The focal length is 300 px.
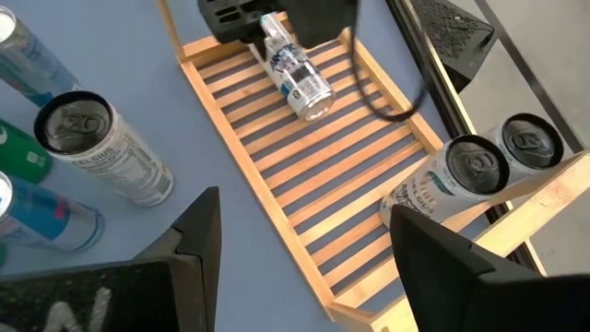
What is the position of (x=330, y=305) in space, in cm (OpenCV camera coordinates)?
(3.3, 14.5, 31.1)

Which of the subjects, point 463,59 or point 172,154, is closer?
point 172,154

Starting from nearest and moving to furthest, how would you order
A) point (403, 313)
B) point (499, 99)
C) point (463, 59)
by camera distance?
point (403, 313), point (463, 59), point (499, 99)

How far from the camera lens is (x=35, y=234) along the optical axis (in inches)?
9.81

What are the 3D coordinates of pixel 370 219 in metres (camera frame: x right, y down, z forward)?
(0.090, 0.065, 0.375)

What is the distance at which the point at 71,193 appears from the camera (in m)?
0.350

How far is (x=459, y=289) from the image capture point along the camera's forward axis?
67 millimetres

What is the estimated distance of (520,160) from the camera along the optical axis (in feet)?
0.808

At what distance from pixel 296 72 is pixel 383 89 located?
16.0 cm

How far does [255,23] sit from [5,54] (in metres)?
0.232

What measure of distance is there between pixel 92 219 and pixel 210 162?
0.466 ft

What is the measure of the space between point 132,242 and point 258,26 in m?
0.274

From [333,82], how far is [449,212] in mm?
256

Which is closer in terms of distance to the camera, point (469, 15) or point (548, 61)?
point (469, 15)

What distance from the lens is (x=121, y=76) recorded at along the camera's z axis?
1.358 feet

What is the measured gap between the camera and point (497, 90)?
1.573m

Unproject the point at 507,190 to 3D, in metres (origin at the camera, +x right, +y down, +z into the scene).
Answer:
(0.216, 0.024, 0.306)

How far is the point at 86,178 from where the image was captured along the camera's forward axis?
358 millimetres

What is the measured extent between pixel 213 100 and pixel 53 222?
218 millimetres

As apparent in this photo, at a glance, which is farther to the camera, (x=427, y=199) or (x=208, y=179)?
(x=208, y=179)

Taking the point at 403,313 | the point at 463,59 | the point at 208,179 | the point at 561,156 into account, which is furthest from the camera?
the point at 463,59

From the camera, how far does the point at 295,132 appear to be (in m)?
0.408

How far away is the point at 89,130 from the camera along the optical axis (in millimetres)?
223
